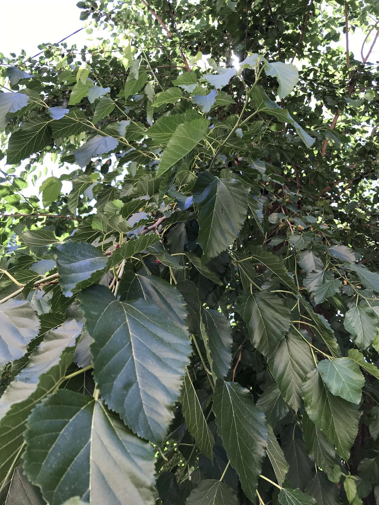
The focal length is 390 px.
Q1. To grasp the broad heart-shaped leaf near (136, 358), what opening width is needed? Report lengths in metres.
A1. Maybe 0.080 m.

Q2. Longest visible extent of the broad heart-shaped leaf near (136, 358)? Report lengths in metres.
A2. 0.130 m.

